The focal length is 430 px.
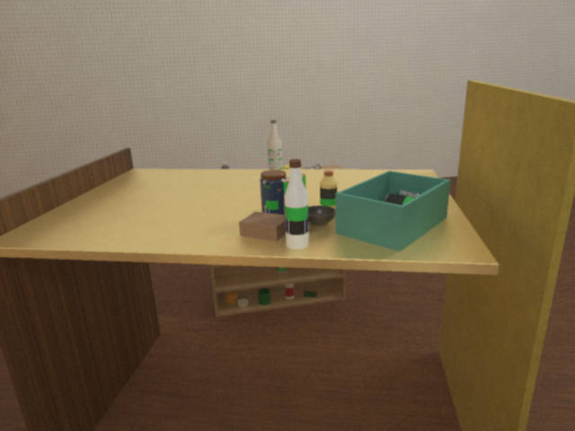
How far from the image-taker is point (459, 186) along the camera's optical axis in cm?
181.1

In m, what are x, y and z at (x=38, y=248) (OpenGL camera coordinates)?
(-0.691, -0.091, -1.187)

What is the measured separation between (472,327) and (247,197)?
0.959 meters

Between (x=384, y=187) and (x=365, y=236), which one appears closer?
(x=365, y=236)

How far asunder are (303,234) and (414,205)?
29.5 centimetres

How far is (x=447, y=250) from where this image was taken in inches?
42.60

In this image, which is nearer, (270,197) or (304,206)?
(304,206)

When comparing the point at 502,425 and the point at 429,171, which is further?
the point at 429,171

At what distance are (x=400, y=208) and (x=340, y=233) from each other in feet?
0.670

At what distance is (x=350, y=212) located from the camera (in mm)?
1155

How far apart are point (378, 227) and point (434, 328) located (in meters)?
1.488

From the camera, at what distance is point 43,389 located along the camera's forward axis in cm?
147.6

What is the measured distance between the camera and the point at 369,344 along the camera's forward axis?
7.347ft

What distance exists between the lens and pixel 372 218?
1.115 metres

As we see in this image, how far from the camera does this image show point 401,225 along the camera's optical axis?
41.92 inches

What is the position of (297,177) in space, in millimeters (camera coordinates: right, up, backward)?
(26, 95, -1071)

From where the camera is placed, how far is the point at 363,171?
73.27 inches
